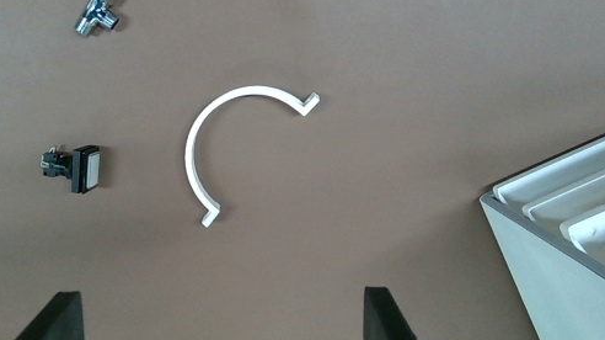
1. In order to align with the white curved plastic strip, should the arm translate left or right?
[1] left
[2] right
[2]
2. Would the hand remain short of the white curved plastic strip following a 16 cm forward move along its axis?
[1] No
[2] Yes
[2]
